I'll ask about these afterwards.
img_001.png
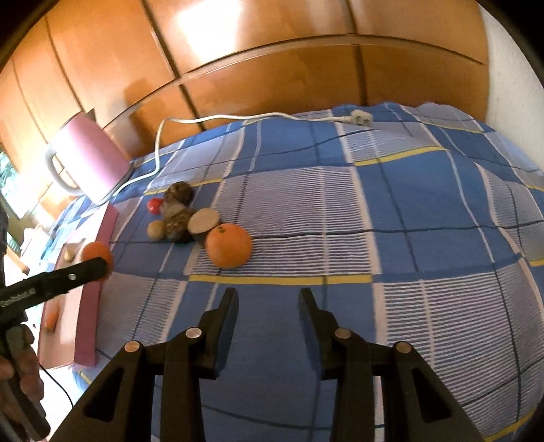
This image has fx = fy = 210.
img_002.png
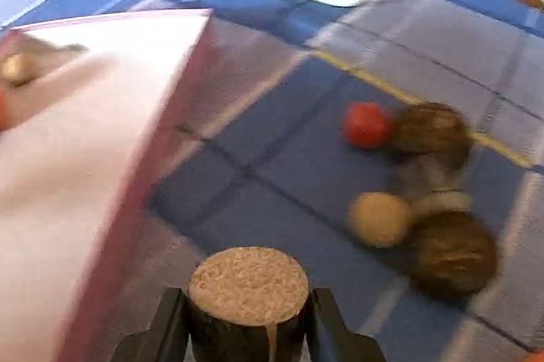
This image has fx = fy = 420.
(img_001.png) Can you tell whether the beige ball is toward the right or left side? Left
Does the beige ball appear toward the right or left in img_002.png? Right
